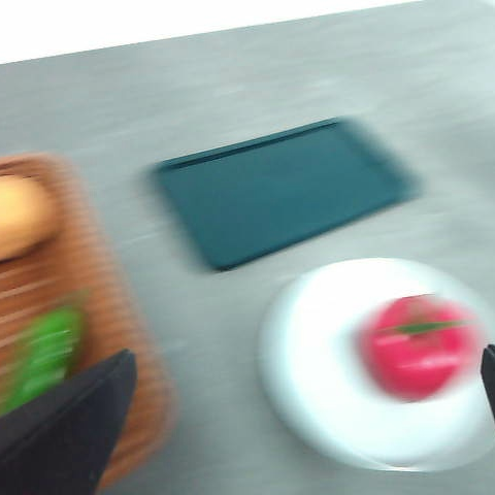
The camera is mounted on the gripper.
Sideways, where's the plate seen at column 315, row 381 compared to the fingertips, in cm?

Right by 0.2cm.

How big a vertical shift, in the end effector's frame, aims the gripper at the plate?
(1) up by 15.5cm (2) down by 15.5cm

2

How far ahead of the fingertips is the plate, measured along the gripper's pointing direction?
(1) 33.8cm (2) 56.6cm (3) 20.2cm (4) 12.1cm

3

